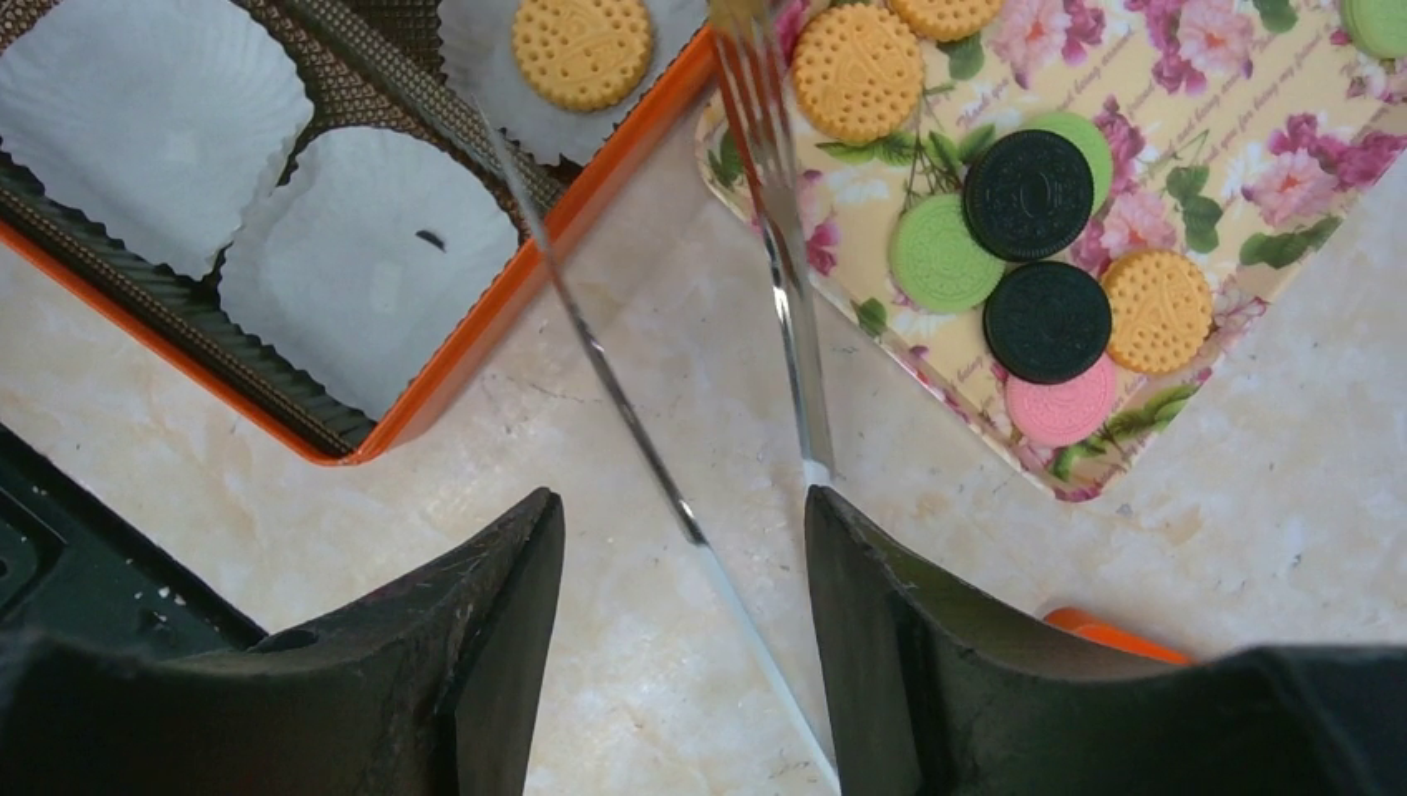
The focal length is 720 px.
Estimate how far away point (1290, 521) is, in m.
0.306
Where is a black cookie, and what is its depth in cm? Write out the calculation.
Pixel: (1047, 319)
Opposite edges: (984, 323), (1110, 323)
Span in the image = 1110 - 984 = 126 px
Physical span ≈ 4.6 cm
Depth = focal length × physical span / span in the image = 720 × 4.6 / 126 = 26.3 cm
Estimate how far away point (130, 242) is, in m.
0.229
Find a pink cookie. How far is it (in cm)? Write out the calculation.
Pixel: (1057, 413)
Opposite edges: (1010, 417), (1116, 394)
Span in the image = √((1116 - 1010)² + (417 - 394)²) = 108 px
Physical span ≈ 4.4 cm
Depth = focal length × physical span / span in the image = 720 × 4.4 / 108 = 29.3 cm
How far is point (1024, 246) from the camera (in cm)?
25.7
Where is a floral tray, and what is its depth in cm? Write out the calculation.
Pixel: (1248, 115)
Opposite edges: (954, 43), (1265, 311)
Span in the image = √((1265 - 954)² + (311 - 43)²) = 411 px
Physical span ≈ 16.1 cm
Depth = focal length × physical span / span in the image = 720 × 16.1 / 411 = 28.2 cm
